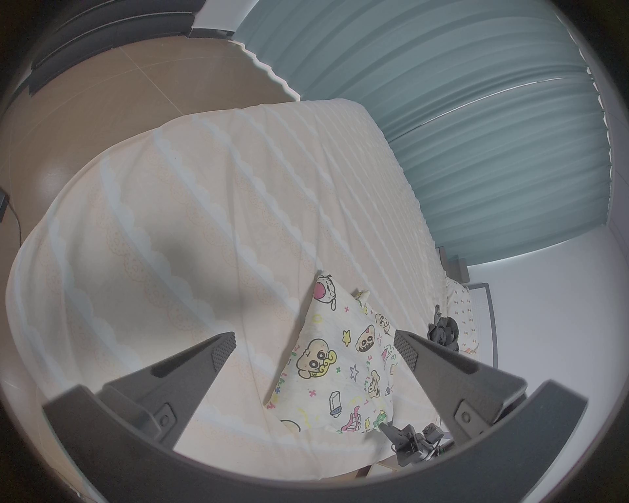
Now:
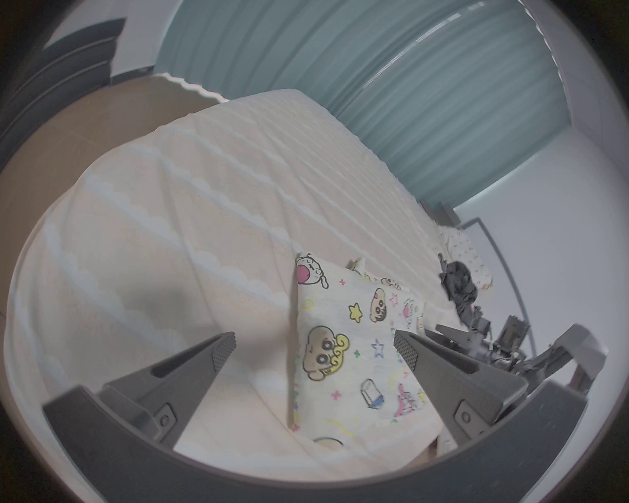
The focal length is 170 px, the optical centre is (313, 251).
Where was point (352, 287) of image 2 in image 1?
[352, 316]
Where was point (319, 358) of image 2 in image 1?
[312, 362]
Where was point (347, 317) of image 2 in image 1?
[340, 339]
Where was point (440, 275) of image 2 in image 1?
[429, 326]
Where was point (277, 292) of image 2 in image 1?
[292, 298]
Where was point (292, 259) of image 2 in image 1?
[312, 274]
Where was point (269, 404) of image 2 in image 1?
[258, 382]
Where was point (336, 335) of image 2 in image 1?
[329, 350]
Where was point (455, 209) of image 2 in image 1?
[469, 267]
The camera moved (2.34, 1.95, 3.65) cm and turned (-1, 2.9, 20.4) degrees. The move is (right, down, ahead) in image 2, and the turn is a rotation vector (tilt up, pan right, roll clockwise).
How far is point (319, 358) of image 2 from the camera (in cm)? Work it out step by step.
Match in image 1: (312, 362)
Lens distortion: too large to triangulate
Estimated depth ~ 12.9 cm
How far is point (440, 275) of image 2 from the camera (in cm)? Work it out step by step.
Match in image 1: (429, 326)
Lens distortion: too large to triangulate
Estimated depth ~ 65.0 cm
